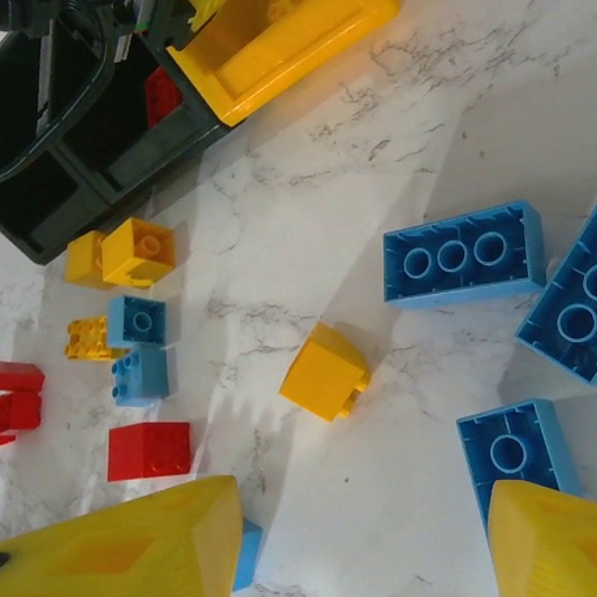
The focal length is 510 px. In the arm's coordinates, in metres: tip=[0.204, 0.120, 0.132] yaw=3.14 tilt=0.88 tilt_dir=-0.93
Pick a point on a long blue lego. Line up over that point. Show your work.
Long blue lego: at (511, 442)
Spot straight below the gripper: (547, 471)
Error right in the image ≈ -0.012 m
Error up in the image ≈ 0.010 m
Image right, in the arm's axes = (cos(yaw), sin(yaw)) = (cos(3.14), sin(3.14)) = (-1.000, 0.002)
Image up, in the arm's axes = (-sin(yaw), cos(yaw)) = (-0.002, -1.000)
Move = error right × image right + error up × image up = -0.012 × (-1.000, 0.002) + 0.010 × (-0.002, -1.000) = (0.012, -0.010) m
New position = tip + move = (0.204, 0.120) + (0.012, -0.010) = (0.216, 0.110) m
Length of the move = √(0.012² + (-0.010)²) = 0.016 m
Lined up already (within 0.02 m)? 0.016 < 0.02, so yes
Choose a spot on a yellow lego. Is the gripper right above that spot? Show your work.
Yellow lego: at (329, 373)
Spot straight below the gripper: (547, 471)
Error right in the image ≈ -0.092 m
Error up in the image ≈ 0.039 m
Image right, in the arm's axes = (cos(yaw), sin(yaw)) = (cos(3.14), sin(3.14)) = (-1.000, 0.002)
Image up, in the arm's axes = (-sin(yaw), cos(yaw)) = (-0.002, -1.000)
Move = error right × image right + error up × image up = -0.092 × (-1.000, 0.002) + 0.039 × (-0.002, -1.000) = (0.092, -0.039) m
New position = tip + move = (0.204, 0.120) + (0.092, -0.039) = (0.296, 0.081) m
Length of the move = √(0.092² + (-0.039)²) = 0.100 m
Lined up (within 0.02 m)? 0.100 ≥ 0.02, so no
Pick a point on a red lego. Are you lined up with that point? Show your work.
Red lego: at (147, 449)
Spot straight below the gripper: (547, 471)
Error right in the image ≈ -0.221 m
Error up in the image ≈ 0.004 m
Image right, in the arm's axes = (cos(yaw), sin(yaw)) = (cos(3.14), sin(3.14)) = (-1.000, 0.002)
Image up, in the arm's axes = (-sin(yaw), cos(yaw)) = (-0.002, -1.000)
Move = error right × image right + error up × image up = -0.221 × (-1.000, 0.002) + 0.004 × (-0.002, -1.000) = (0.221, -0.004) m
New position = tip + move = (0.204, 0.120) + (0.221, -0.004) = (0.425, 0.116) m
Length of the move = √(0.221² + (-0.004)²) = 0.221 m
Lined up (within 0.02 m)? 0.221 ≥ 0.02, so no
